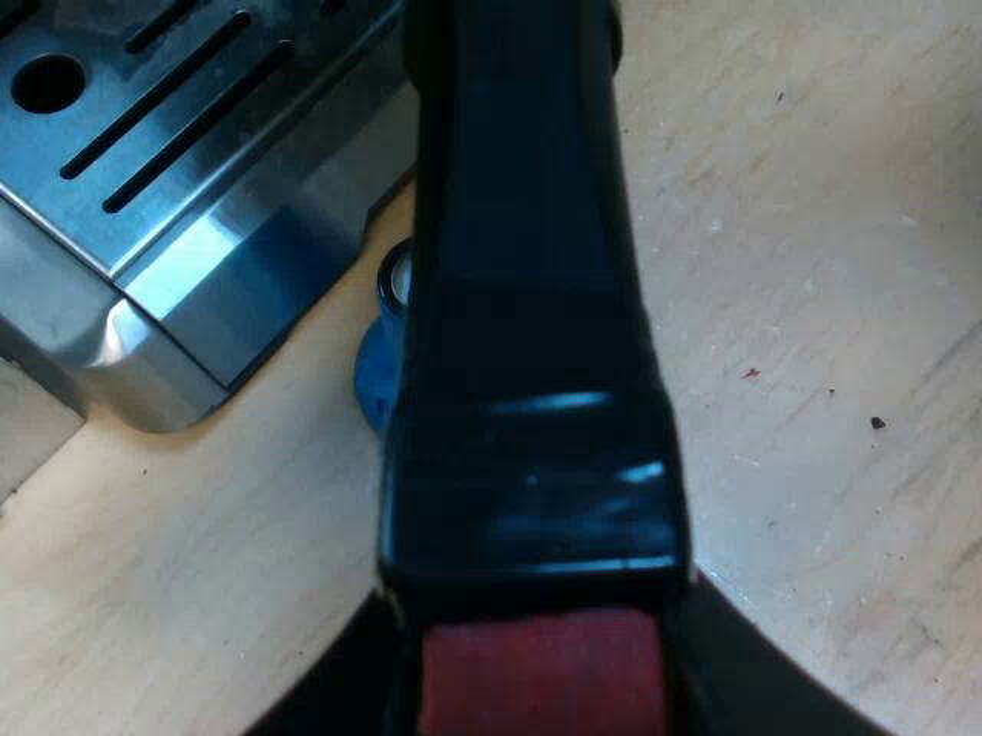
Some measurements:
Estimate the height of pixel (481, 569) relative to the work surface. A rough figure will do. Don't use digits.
nineteen centimetres

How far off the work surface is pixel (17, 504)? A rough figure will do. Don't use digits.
zero centimetres

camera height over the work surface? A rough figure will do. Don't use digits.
twenty-six centimetres

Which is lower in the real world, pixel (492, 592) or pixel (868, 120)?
pixel (868, 120)

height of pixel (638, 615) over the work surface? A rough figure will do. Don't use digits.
nineteen centimetres

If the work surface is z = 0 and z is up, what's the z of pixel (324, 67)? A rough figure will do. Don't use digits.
six centimetres

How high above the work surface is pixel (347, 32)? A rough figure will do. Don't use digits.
six centimetres

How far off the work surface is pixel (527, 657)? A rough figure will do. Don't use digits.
nineteen centimetres

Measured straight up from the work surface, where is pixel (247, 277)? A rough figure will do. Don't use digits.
four centimetres

